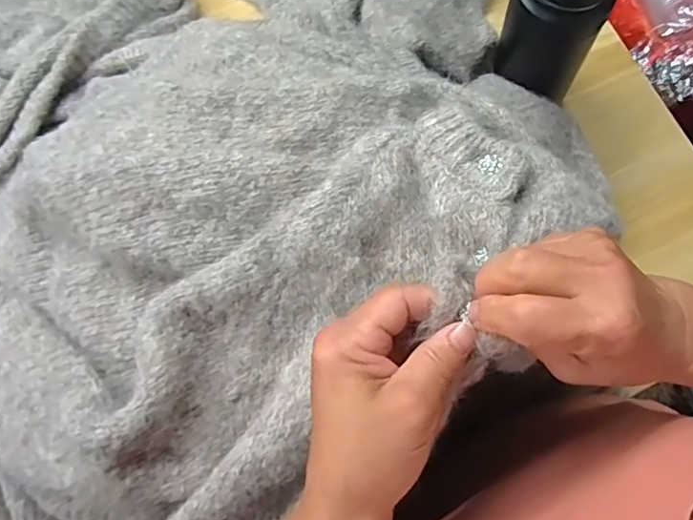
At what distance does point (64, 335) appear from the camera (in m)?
0.425

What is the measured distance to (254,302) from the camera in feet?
1.127

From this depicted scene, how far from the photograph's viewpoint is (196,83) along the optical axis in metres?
0.454

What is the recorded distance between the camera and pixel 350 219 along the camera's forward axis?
31.3cm

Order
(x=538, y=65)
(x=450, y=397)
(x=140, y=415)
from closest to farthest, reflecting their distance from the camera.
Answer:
(x=450, y=397) → (x=140, y=415) → (x=538, y=65)

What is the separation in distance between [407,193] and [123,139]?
212 mm

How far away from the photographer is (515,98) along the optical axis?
1.542ft

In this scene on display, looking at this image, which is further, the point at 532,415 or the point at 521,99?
the point at 521,99

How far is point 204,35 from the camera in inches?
18.04

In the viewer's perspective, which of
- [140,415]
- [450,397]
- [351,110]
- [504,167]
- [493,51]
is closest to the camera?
[450,397]

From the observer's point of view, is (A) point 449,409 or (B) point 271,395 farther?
(B) point 271,395

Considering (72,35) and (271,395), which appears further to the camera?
(72,35)

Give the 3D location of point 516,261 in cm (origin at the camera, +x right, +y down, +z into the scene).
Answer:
(7.6, 0.0, 23.0)

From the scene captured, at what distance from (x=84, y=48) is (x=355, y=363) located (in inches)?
17.39

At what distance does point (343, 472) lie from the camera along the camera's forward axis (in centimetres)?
23.0

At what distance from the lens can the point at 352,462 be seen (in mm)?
230

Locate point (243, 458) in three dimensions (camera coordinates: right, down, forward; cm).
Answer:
(-5.5, 11.0, 33.3)

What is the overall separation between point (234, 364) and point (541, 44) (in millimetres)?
345

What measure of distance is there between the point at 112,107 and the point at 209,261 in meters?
0.169

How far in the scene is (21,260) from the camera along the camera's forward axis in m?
0.468

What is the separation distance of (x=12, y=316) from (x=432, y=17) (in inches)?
16.74

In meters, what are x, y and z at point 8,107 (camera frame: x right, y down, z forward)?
(-0.304, -0.144, 0.526)

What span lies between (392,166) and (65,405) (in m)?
0.241
